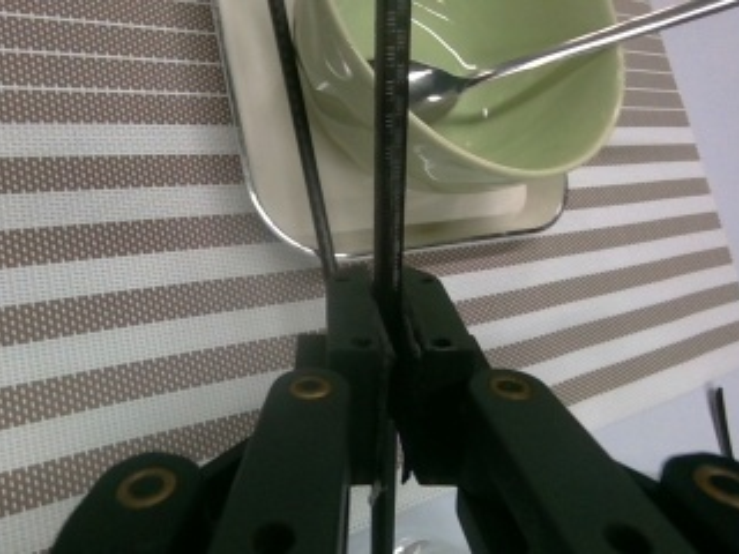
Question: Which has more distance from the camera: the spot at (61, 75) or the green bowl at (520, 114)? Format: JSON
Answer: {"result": "green bowl at (520, 114)"}

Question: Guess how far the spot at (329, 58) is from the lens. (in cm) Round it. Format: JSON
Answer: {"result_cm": 14}

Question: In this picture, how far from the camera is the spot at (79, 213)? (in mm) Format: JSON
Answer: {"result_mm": 149}

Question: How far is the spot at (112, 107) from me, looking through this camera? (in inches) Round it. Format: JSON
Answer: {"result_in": 6}

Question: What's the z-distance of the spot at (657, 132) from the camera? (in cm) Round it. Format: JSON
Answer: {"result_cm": 32}

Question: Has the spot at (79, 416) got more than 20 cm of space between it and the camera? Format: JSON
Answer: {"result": false}

